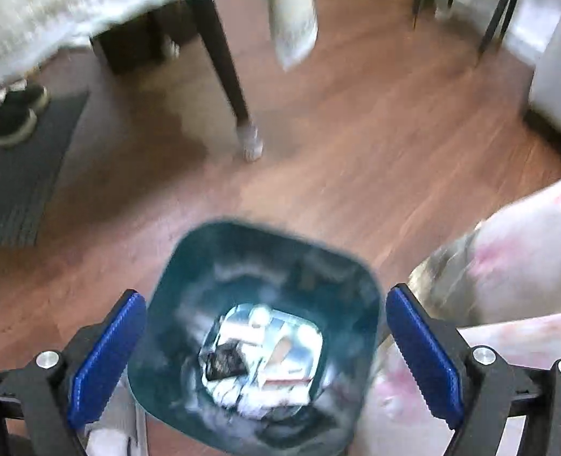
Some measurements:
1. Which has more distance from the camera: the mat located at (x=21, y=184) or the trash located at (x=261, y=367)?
The mat
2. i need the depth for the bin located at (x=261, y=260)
41.5 cm
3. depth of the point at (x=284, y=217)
67.6 cm
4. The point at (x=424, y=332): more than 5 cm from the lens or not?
Yes
